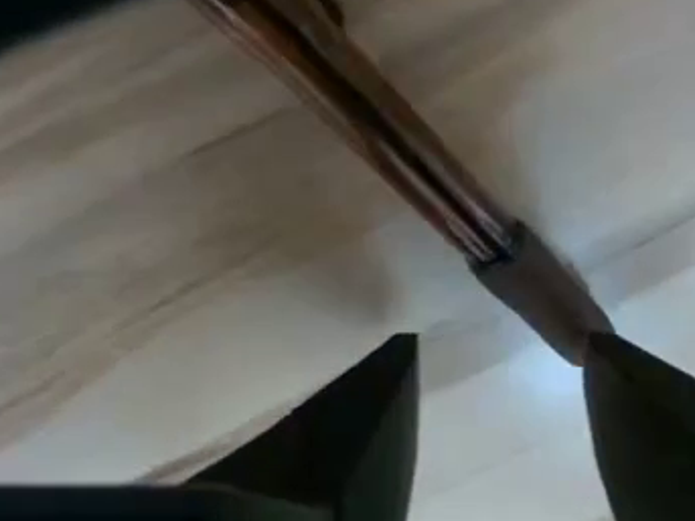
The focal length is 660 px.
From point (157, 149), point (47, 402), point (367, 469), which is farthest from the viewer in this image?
point (47, 402)

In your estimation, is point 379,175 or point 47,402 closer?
point 379,175

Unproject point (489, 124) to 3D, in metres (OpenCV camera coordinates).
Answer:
(0.021, -0.020, 0.094)

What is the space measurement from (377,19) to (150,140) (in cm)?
3.3

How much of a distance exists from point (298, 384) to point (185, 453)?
0.03 meters

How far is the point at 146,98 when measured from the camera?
87 millimetres

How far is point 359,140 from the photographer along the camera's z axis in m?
0.09

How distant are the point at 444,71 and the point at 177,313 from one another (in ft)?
0.18

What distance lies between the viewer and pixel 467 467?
5.49 inches

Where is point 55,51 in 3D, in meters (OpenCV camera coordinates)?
(-0.034, -0.025, 0.082)

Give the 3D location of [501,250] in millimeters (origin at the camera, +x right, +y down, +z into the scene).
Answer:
(24, -2, 98)

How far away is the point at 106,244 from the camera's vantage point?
0.10m

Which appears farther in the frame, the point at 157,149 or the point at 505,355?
the point at 505,355

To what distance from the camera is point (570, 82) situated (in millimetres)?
92

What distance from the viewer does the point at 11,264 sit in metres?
0.10

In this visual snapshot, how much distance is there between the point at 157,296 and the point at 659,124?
82 millimetres

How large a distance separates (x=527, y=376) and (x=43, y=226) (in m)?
0.09

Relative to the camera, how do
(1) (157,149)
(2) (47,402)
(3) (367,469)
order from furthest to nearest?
(2) (47,402) > (1) (157,149) > (3) (367,469)

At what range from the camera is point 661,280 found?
0.12 metres

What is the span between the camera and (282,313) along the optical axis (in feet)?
0.36

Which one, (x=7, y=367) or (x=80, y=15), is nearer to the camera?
(x=80, y=15)

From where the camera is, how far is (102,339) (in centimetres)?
10.7
